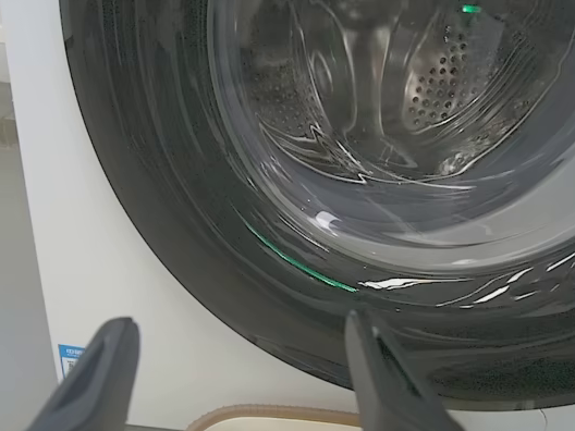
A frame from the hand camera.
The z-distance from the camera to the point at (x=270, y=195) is 420 millimeters.
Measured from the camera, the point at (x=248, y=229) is 415 millimeters away.
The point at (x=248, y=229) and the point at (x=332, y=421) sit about 205 millimeters from each other.
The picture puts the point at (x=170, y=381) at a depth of 540 millimeters.
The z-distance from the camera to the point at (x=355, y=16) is 395 millimeters.
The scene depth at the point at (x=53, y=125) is 401 millimeters.
